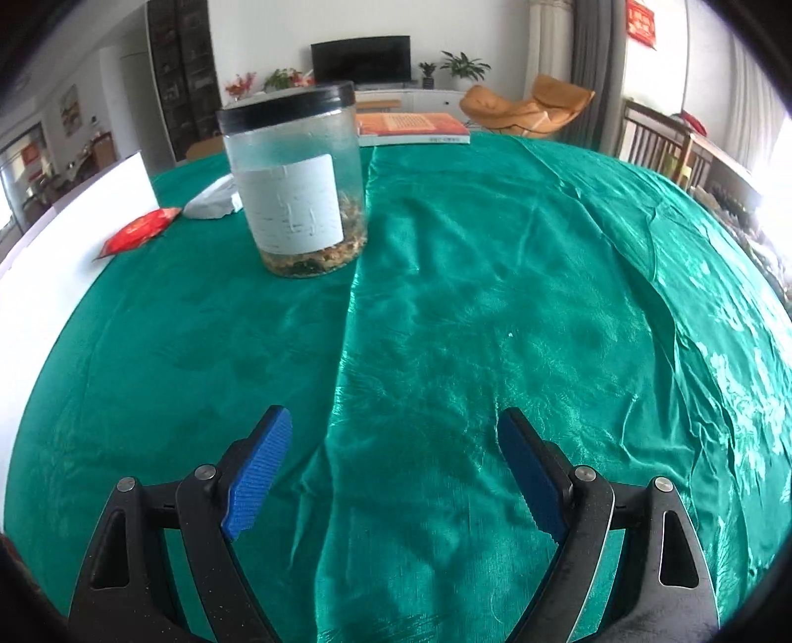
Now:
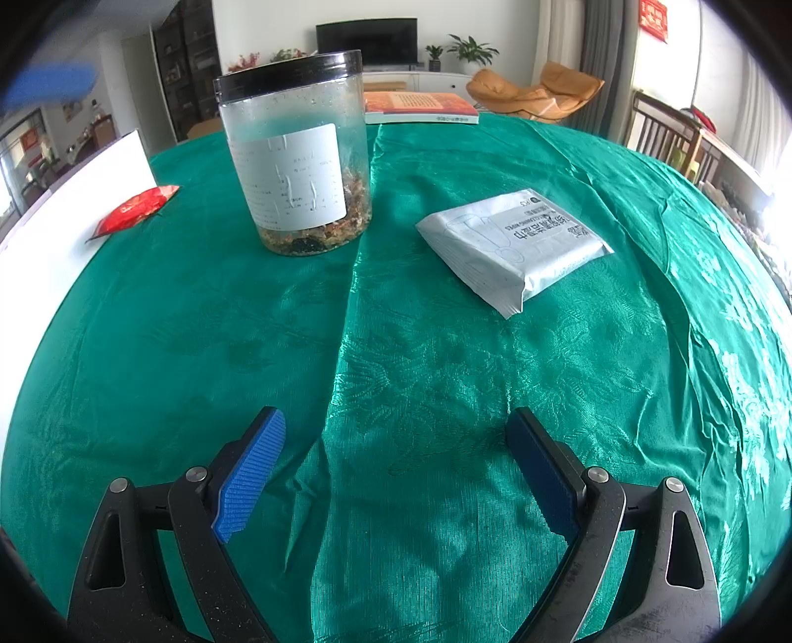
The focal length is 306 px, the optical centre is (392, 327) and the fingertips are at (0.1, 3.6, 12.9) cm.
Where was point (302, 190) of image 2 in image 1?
[301, 216]
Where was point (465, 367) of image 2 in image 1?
[455, 378]
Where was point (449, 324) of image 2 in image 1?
[440, 339]
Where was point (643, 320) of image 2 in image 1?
[628, 328]
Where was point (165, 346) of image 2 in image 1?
[174, 362]
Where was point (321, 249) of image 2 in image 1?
[321, 271]
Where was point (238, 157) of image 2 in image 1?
[241, 185]
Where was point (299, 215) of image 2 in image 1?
[299, 240]
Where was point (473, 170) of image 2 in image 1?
[464, 190]
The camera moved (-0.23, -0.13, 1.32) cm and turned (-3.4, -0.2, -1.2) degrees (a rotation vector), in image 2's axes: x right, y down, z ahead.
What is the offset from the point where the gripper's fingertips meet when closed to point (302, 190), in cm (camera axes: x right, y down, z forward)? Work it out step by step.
Match in image 1: (301, 216)
Lens distortion: too large to triangulate
Depth ≈ 15.6 cm
Right of the camera ≈ -5.1 cm
Down from the camera ≈ -7.8 cm
Offset = (right, down, depth) - fingertips = (-5.1, -7.8, 15.6) - (0.1, 3.6, 12.9) = (-5.2, -11.4, 2.7) cm
Is that point where the fingertips would close? no
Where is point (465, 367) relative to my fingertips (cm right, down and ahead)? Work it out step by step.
Match in image 1: (455, 378)
Lens distortion: too large to triangulate
Depth ≈ 14.0 cm
Right of the camera = (x - centre x) · depth / focal length = (465 - 392) · 14.0 / 306 = 3.3 cm
Down from the camera = (y - centre y) · depth / focal length = (367 - 327) · 14.0 / 306 = 1.8 cm
Offset = (right, down, depth) - fingertips = (3.3, 1.8, 14.0) - (0.1, 3.6, 12.9) = (3.2, -1.8, 1.1) cm
Is that point where the fingertips would close? maybe
